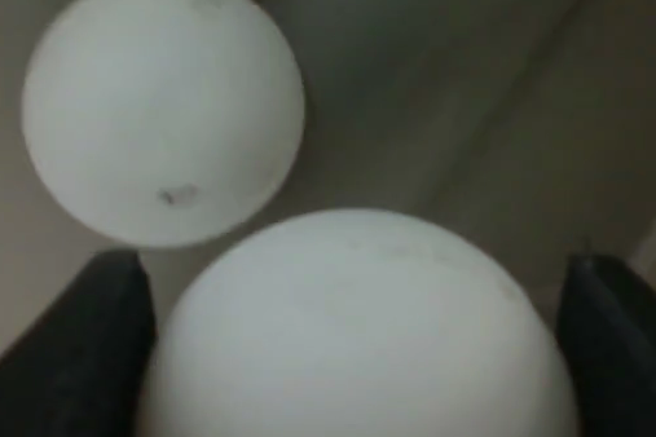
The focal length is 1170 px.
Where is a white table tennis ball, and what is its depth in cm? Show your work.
Location: (352, 358)
Edge pixels: (154, 354), (559, 354)
Span in pixels = 559 - 154 = 405 px
True span ≈ 3.5 cm
Distance from the camera = focal length × true span / span in pixels = 1170 × 3.5 / 405 = 10.1 cm
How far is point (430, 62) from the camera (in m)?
0.188
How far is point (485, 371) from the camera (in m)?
0.096
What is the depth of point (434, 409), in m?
0.093
